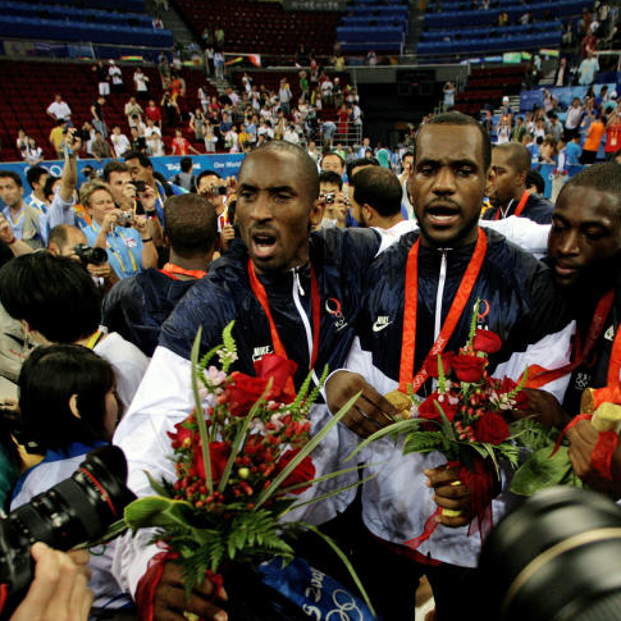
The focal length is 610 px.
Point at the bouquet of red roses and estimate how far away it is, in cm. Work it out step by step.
Position in the image: (236, 466)
Opposite edges: (190, 589), (274, 354)
Size in pixels = √((274 − 190)² + (589 − 354)²) = 250 px
Physical size ≈ 35.3 cm
Depth = focal length × physical size ÷ size in pixels = 610 × 35.3 ÷ 250 = 86.1 cm
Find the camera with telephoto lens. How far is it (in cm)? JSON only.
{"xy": [9, 538], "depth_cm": 72.3}
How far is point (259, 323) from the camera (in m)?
1.283
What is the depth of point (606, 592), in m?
0.518
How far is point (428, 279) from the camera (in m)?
1.287
